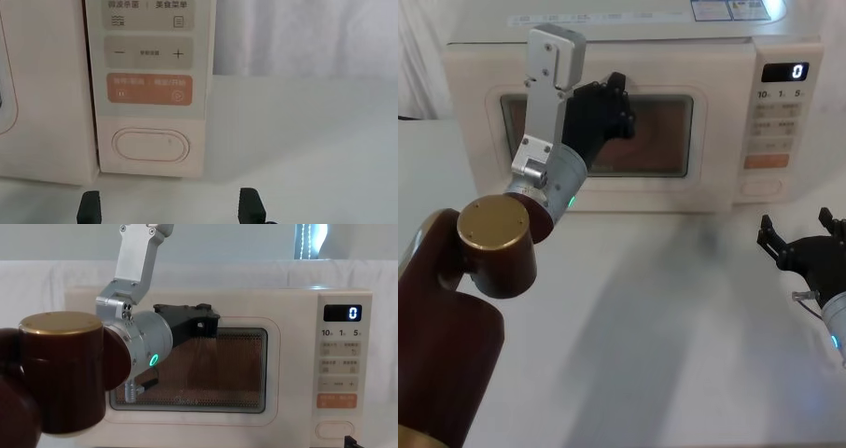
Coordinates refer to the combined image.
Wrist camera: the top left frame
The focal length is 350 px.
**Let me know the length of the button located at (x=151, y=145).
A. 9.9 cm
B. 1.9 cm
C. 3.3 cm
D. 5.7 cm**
D

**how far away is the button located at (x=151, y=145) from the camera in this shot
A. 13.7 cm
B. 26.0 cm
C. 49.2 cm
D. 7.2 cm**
B

